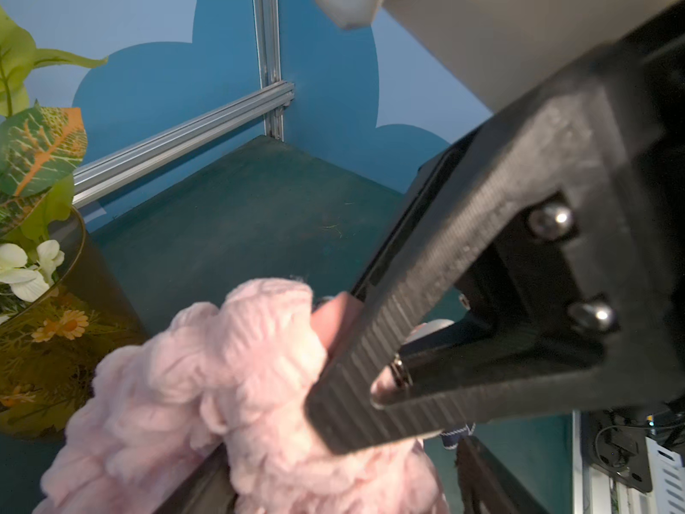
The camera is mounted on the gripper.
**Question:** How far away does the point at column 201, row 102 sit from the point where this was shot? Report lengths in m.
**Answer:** 0.538 meters

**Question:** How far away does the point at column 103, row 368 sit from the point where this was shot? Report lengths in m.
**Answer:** 0.088 meters

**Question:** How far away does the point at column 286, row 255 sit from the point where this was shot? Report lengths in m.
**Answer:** 0.457 meters

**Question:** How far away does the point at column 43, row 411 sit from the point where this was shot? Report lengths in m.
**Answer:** 0.230 meters

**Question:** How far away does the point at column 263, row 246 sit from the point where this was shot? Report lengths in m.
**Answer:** 0.464 meters

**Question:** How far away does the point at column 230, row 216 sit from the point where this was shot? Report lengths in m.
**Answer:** 0.499 meters

